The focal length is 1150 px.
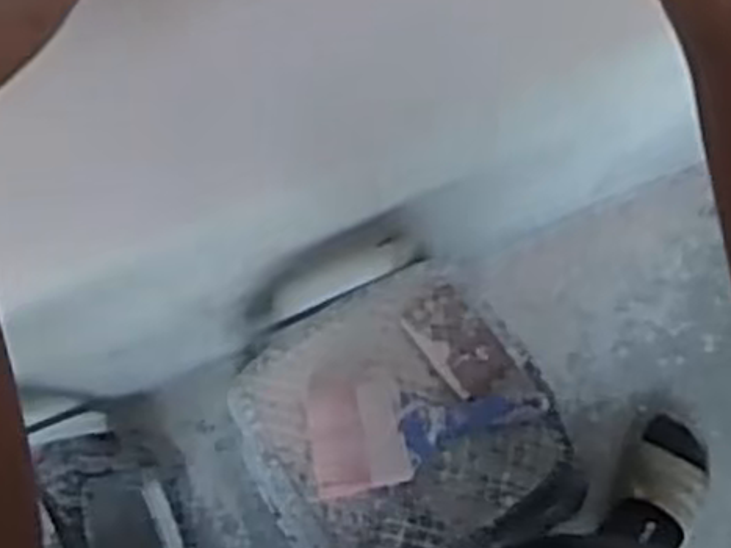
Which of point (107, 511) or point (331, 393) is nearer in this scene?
point (331, 393)

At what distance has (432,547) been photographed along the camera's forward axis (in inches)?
43.81

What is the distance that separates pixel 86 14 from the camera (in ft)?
3.51

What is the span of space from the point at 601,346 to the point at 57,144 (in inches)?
32.37

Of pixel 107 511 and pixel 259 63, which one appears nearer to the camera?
pixel 259 63

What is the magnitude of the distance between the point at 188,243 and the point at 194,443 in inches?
20.02

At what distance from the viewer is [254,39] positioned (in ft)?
3.67

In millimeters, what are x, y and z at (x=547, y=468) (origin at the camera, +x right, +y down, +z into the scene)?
(175, 188, 1107)

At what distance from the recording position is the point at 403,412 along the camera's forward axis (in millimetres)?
1110

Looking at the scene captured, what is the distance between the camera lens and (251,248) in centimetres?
120.7

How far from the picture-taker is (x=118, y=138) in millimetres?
1143

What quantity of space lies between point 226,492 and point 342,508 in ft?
1.71

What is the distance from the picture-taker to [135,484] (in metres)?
1.47

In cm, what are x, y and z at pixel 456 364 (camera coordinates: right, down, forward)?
(8.9, 8.8, 112.6)

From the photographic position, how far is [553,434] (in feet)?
3.66

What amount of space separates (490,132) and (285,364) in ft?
1.01

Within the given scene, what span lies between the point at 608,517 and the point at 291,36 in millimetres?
807

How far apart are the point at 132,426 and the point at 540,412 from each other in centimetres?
73.2

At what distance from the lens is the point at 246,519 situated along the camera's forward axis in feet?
5.22

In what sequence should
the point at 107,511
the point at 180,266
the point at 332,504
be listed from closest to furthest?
the point at 332,504
the point at 180,266
the point at 107,511

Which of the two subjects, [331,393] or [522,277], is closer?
[331,393]

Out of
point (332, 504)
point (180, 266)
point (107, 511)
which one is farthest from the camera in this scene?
point (107, 511)

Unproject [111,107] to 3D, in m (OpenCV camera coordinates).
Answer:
(-0.244, -0.160, 1.121)
